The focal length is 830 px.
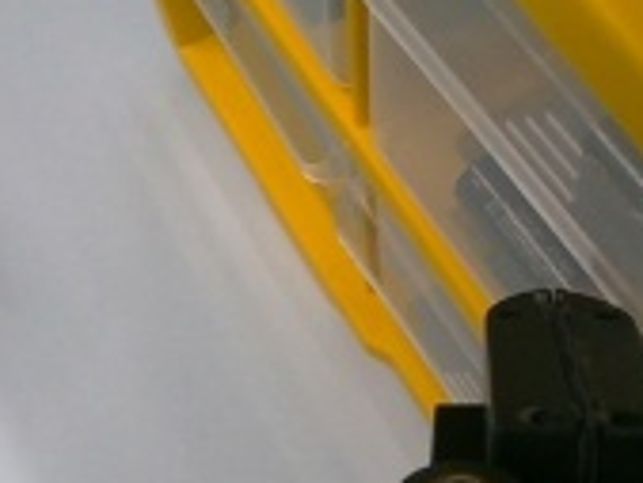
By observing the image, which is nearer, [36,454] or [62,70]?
[36,454]

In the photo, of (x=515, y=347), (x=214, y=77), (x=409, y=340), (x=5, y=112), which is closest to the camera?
(x=515, y=347)

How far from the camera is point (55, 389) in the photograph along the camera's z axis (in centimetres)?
29.6

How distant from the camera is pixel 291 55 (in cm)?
20.3

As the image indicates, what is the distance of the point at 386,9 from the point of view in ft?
0.487

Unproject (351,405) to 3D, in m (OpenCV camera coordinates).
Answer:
(0.011, 0.056, 0.282)

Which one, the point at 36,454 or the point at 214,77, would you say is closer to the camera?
the point at 36,454

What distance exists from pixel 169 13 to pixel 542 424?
264 mm

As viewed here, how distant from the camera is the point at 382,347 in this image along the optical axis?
268mm

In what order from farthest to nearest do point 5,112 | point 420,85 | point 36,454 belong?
point 5,112
point 36,454
point 420,85

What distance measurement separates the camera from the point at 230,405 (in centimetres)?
28.7

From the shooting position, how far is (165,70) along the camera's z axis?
0.352 m

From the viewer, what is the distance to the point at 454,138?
15.9cm

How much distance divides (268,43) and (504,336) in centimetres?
12.9

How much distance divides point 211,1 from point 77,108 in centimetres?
12.9

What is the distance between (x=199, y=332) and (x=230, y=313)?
1.2cm

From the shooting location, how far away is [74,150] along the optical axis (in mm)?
339

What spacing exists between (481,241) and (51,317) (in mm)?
189

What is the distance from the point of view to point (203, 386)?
291 mm

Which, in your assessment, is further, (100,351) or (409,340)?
(100,351)

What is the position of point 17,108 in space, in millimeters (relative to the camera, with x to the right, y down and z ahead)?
(-115, -51, 350)

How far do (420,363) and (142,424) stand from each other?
97mm

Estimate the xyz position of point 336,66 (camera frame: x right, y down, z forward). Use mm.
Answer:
(4, -39, 191)
